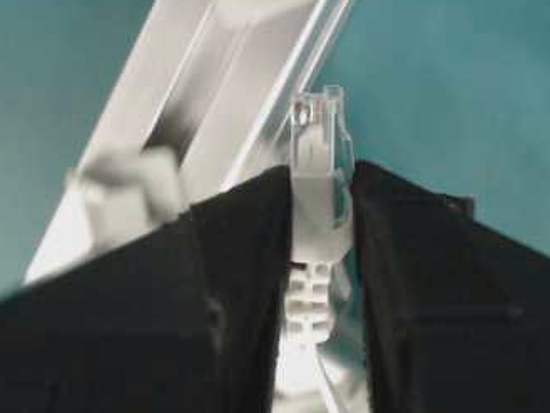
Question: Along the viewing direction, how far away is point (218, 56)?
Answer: That's 20.4 cm.

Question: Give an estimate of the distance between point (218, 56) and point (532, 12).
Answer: About 6.4 cm, straight-line.

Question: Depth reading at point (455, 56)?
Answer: Point (455, 56) sits about 22.0 cm away.

